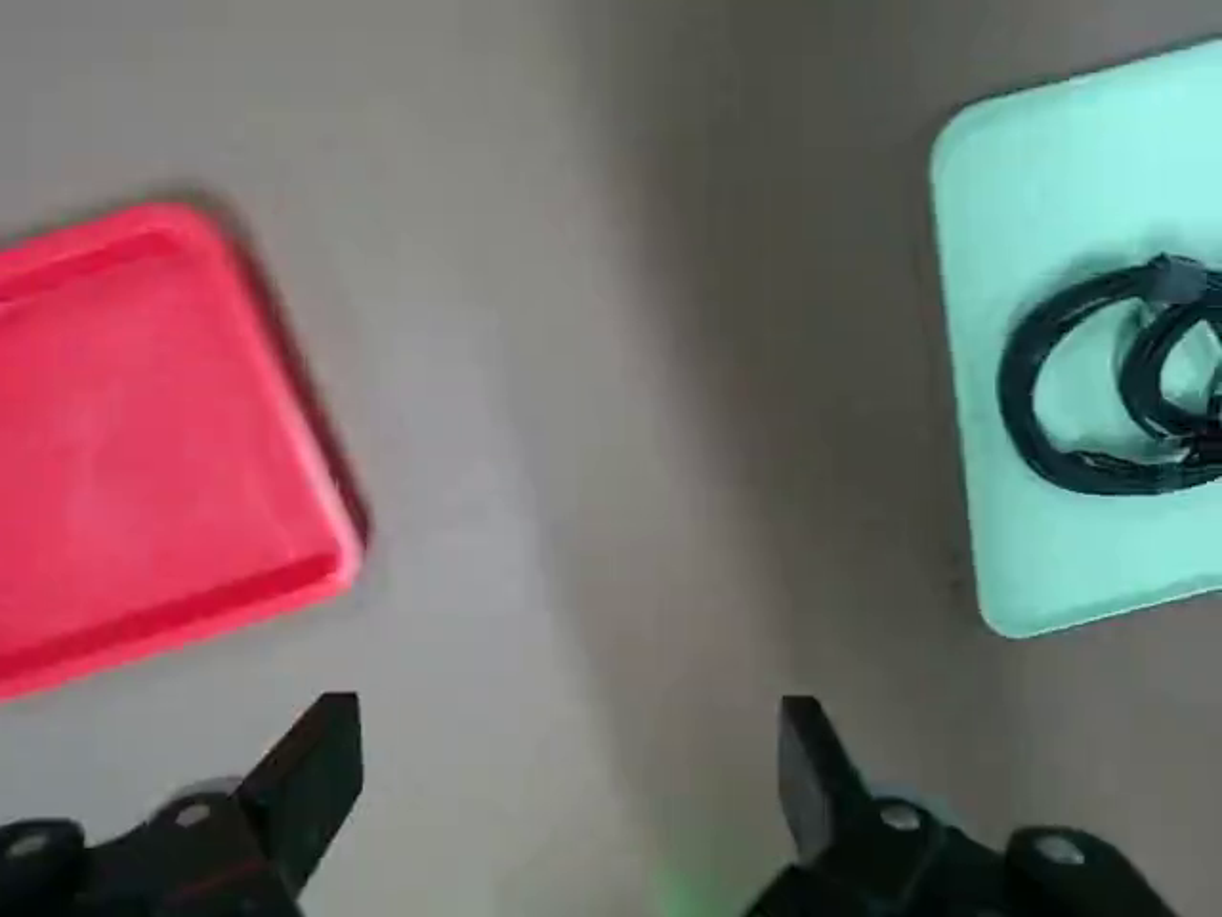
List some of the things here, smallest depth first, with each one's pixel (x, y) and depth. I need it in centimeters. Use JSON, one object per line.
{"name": "coiled black cable", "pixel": [1184, 293], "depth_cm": 46.4}
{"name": "mint green tray", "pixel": [1035, 191], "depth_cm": 46.6}
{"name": "red plastic tray", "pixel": [167, 482], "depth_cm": 48.1}

